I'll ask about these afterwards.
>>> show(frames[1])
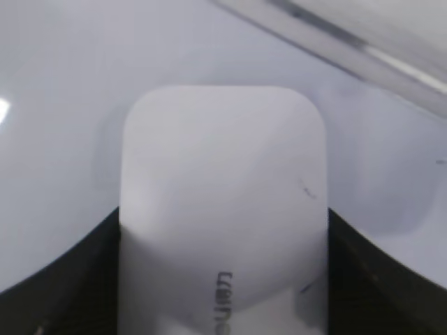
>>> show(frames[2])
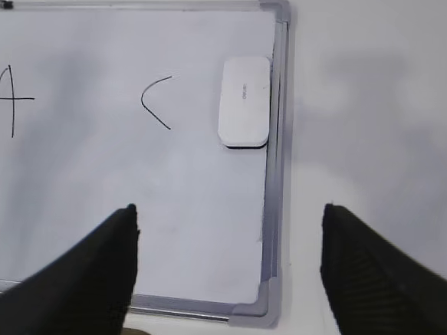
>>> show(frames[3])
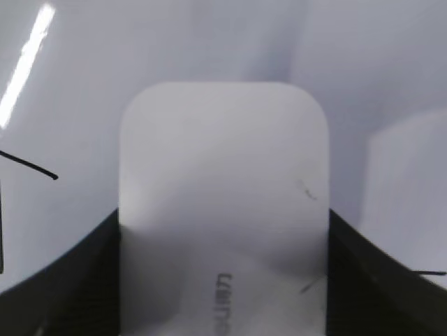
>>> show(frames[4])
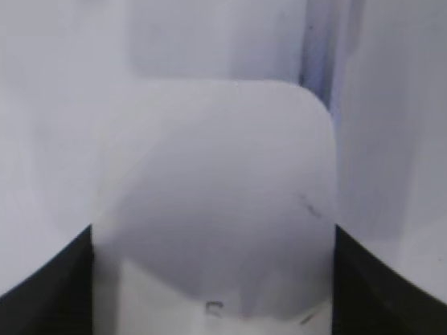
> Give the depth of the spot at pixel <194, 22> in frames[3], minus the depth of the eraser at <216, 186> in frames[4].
0.061m.
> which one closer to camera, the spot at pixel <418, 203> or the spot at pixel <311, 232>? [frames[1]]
The spot at pixel <311, 232>.
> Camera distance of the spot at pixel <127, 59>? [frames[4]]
0.169m.
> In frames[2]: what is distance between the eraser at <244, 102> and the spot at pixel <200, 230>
0.165m.
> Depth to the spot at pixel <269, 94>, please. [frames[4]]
0.100m.
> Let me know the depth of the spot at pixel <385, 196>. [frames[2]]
0.429m.
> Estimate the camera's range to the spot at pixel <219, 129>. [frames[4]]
0.100m.
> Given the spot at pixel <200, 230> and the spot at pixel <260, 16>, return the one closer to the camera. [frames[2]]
The spot at pixel <200, 230>.
